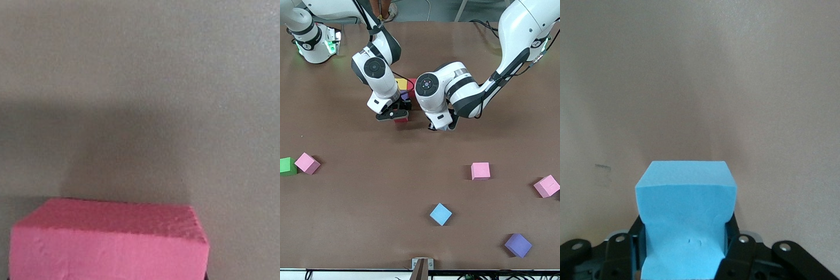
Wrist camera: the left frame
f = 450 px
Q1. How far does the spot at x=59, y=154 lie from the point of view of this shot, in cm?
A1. 18.7 cm

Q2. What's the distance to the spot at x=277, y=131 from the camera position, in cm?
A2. 17.6 cm

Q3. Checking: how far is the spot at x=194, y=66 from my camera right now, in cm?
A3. 17.5 cm

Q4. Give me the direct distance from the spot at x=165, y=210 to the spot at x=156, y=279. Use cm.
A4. 4.2 cm

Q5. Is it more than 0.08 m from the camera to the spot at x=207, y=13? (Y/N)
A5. Y

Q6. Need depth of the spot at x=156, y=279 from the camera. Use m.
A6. 0.134 m

